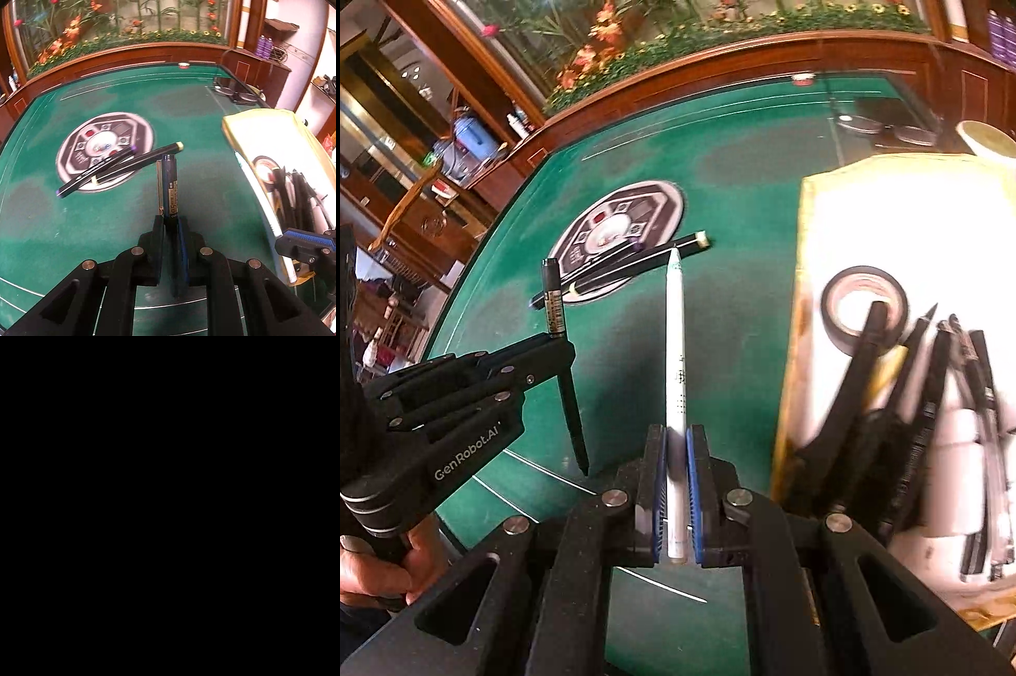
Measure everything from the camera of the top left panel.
Query: Would pixel (128, 244) be more than 3 inches from the camera in this shot?
Result: Yes
Query: How far is the dark pen near (169, 186) from me, looking through this camera (inches)? Round it.
Result: 5 inches
Query: The green felt table near (67, 219) is it farther from camera than pixel (194, 85)?
Result: No
Query: For my depth test, please say which of pixel (94, 91) and pixel (246, 248) is the farther object.
Result: Pixel (94, 91)
Query: Is it the case that pixel (265, 236) lies farther from the camera than pixel (234, 138)?
Result: No
Query: How much distance separates the camera from pixel (163, 189) (inches)? Round it.
Result: 5 inches
Query: The dark pen near (169, 186) and the green felt table near (67, 219): distance (inches)? Round it.
Result: 7 inches
